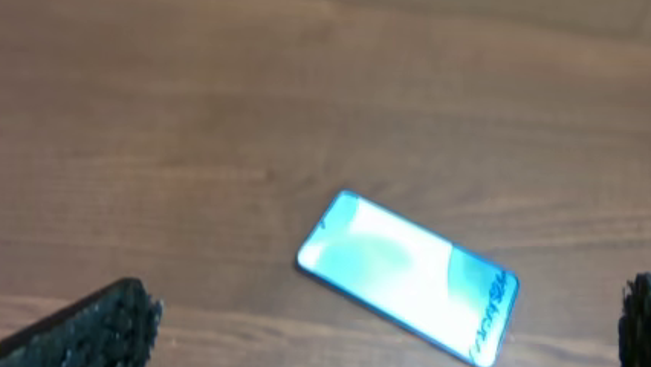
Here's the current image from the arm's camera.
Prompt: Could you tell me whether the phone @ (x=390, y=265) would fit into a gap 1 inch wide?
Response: No.

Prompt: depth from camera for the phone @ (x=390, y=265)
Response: Around 37.3 centimeters.

